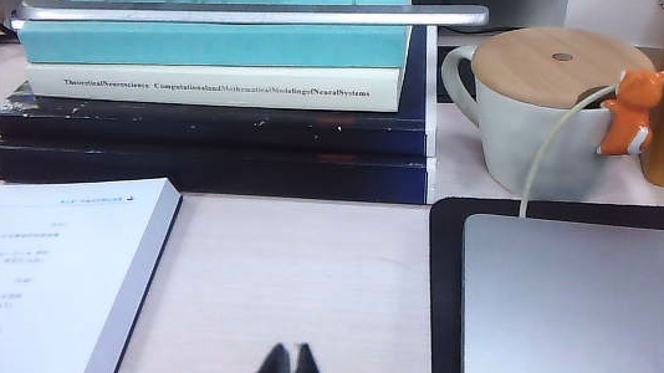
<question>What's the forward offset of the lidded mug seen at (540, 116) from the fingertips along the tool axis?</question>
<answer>Close to 8.3 in.</answer>
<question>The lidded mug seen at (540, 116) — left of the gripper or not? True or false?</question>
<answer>False.</answer>
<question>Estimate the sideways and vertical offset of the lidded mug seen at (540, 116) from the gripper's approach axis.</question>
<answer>It's 4.3 in right and 2.9 in down.</answer>
